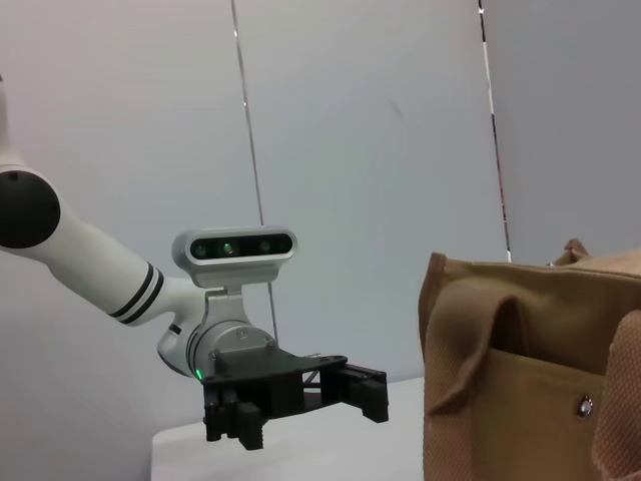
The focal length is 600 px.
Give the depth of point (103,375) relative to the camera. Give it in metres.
~0.814 metres
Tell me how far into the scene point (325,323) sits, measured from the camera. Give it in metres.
~0.917 metres
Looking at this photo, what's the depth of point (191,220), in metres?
~0.858 metres
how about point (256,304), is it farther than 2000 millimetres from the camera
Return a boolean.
False
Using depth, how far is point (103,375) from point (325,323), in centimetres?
~31.6 centimetres
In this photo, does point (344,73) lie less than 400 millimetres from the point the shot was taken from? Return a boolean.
False
